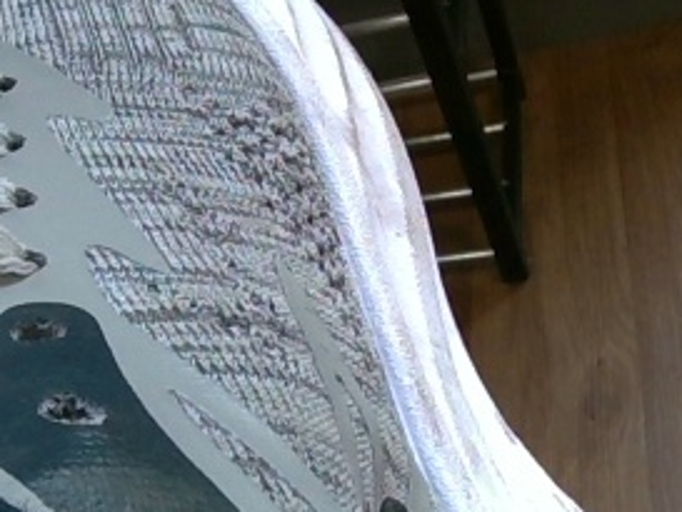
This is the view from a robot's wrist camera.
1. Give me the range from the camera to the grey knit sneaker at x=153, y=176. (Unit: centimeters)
Depth: 12.6 cm.
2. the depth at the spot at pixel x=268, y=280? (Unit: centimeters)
11.6 cm or so.
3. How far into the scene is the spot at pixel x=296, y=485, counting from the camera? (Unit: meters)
Around 0.086 m.
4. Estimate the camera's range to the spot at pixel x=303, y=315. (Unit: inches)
Depth: 4.5 in.
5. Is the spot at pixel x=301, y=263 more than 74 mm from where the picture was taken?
yes
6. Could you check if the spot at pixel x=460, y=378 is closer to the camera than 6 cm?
no
